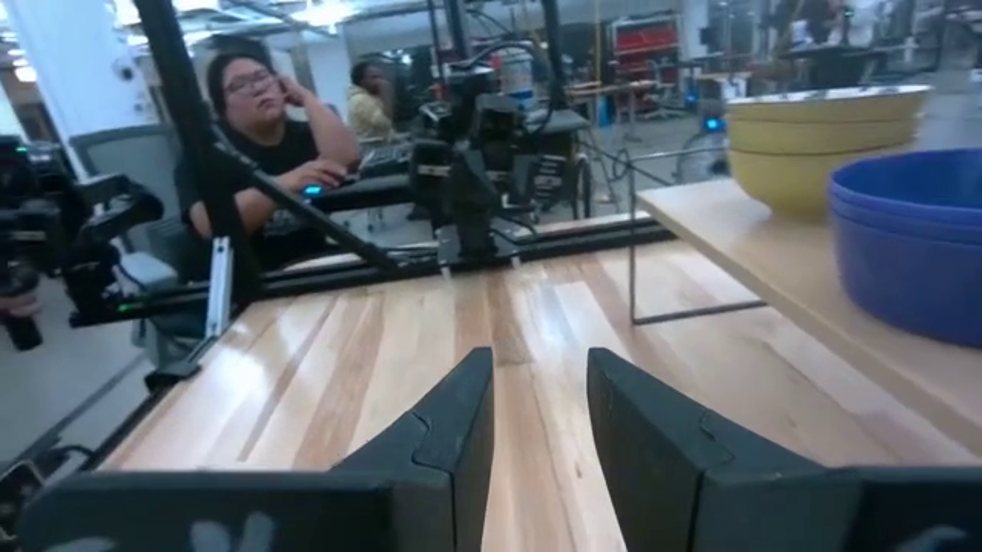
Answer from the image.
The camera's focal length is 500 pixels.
* **EE-frame vertical error the top blue bowl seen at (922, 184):** Up by 13 mm.
* **the top blue bowl lateral side relative to the gripper:** Right.
* **approach-axis distance from the fingertips to the top blue bowl:** 155 mm.
